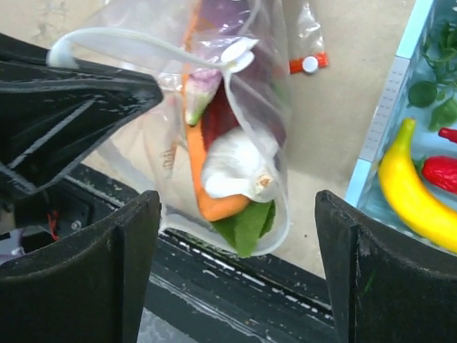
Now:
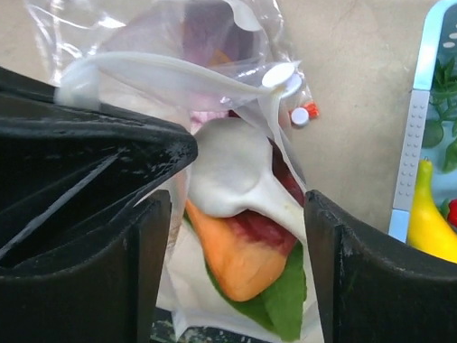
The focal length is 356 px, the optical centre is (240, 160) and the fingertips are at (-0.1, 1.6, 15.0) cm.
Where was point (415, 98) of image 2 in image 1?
[396, 65]
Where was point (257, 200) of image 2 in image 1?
[235, 144]
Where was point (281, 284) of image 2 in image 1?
[248, 214]
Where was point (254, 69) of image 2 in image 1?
[223, 42]
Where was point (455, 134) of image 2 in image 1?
[444, 98]
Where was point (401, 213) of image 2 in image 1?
[364, 163]
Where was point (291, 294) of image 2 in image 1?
[254, 223]
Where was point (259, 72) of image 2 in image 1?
[224, 46]
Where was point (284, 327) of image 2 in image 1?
[243, 246]
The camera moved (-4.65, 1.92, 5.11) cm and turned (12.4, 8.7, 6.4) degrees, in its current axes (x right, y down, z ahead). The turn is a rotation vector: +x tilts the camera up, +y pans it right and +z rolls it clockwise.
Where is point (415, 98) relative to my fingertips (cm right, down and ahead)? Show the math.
Same point in image 1: (396, 65)
Lens distortion: small
With the camera's turn undone = (396, 65) rotated by (-12.4, -8.7, -6.4) degrees = (325, 134)
Parallax in x = 325 − 415 = -90 px
Pixels from centre = 325 − 240 = 85 px
Depth = (focal length × move right − pixels from centre × move ahead) ÷ parallax = (356 × (-4.65) − 85 × 5.11) ÷ (-90) = (-1655.4 − 434.35) ÷ (-90) = -2089.75 ÷ (-90) = 23.2 cm
Right of the camera ≈ 11.6 cm
Down from the camera ≈ -4.1 cm
From the fingertips = (right, down, depth) − fingertips = (11.6, -4.1, 23.2) − (-0.1, 1.6, 15.0) = (11.7, -5.7, 8.2) cm
If I closed now, would that point be between the fingertips? no
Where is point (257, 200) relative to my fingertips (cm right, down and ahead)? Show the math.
Same point in image 1: (235, 144)
Lens distortion: small
With the camera's turn undone = (235, 144) rotated by (-12.4, -8.7, -6.4) degrees = (182, 226)
Parallax in x = 182 − 257 = -75 px
Pixels from centre = 182 − 240 = -58 px
Depth = (focal length × move right − pixels from centre × move ahead) ÷ parallax = (356 × (-4.65) − (-58) × 5.11) ÷ (-75) = (-1655.4 − (-296.38)) ÷ (-75) = -1359.02 ÷ (-75) = 18.1 cm
Right of the camera = (x − centre x) × depth ÷ focal length = (257 − 240) × 18.1 ÷ 356 = 0.9 cm
Down from the camera = (y − centre y) × depth ÷ focal length = (200 − 160) × 18.1 ÷ 356 = 2.0 cm
From the fingertips = (right, down, depth) − fingertips = (0.9, 2.0, 18.1) − (-0.1, 1.6, 15.0) = (1.0, 0.4, 3.1) cm
If I closed now, would that point be between the fingertips? no
